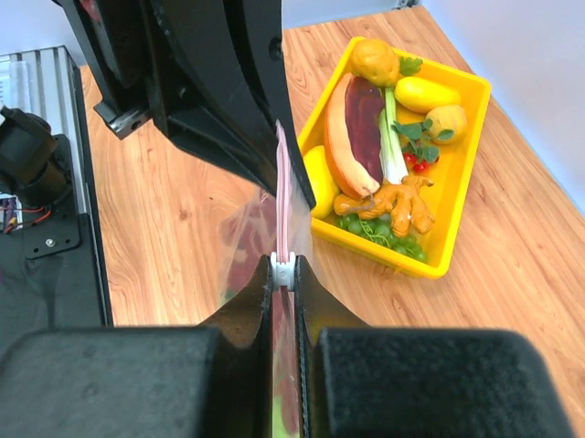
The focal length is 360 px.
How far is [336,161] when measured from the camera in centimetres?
46.8

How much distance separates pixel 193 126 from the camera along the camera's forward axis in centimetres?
15.8

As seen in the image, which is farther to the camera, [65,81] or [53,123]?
[65,81]

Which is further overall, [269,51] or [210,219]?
[210,219]

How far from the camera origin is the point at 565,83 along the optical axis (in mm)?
539

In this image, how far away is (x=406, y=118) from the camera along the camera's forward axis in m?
0.605

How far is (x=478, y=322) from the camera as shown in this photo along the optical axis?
0.469 meters

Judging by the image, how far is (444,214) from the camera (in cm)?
49.5

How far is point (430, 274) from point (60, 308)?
46.3cm

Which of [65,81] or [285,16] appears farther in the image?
[285,16]

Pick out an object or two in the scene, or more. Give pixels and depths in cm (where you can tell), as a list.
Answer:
- yellow tray (458,209): 47.2 cm
- small white slider (282,273)
- toy hot dog (352,132): 49.4 cm

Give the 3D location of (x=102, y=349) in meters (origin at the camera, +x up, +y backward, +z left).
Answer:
(-0.013, -0.034, 0.018)

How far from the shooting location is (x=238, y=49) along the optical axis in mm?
128

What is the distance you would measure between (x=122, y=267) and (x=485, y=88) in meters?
0.620

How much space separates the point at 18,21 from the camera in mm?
583

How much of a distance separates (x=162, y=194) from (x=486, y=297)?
485 millimetres

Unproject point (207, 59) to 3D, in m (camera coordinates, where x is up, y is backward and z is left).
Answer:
(0.050, -0.112, 0.026)

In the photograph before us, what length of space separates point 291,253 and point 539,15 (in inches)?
25.83
